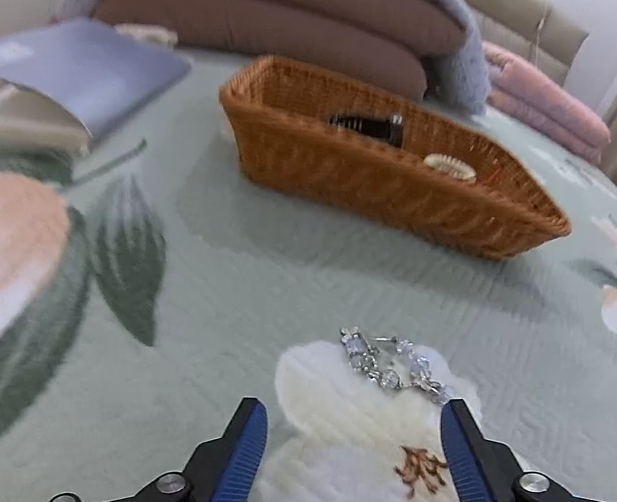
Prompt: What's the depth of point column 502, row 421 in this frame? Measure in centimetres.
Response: Approximately 17.6 cm.

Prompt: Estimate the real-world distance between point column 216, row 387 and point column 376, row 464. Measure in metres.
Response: Approximately 0.074 m.

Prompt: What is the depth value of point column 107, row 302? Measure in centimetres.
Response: Approximately 16.7 cm.

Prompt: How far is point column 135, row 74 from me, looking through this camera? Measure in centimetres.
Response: Approximately 34.9 cm.

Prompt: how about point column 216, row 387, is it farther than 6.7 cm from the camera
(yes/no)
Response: Yes.

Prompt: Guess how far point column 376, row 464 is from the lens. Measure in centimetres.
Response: Approximately 14.2 cm.

